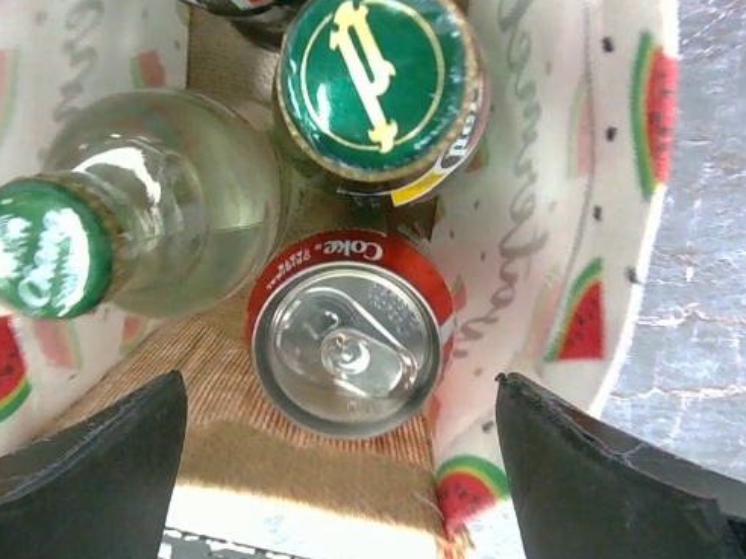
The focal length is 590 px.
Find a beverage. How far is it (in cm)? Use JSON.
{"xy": [153, 211], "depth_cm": 13.1}
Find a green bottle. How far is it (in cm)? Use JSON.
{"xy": [382, 82], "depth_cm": 7.6}
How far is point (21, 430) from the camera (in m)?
0.164
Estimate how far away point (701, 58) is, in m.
0.239
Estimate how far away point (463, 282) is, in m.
0.189
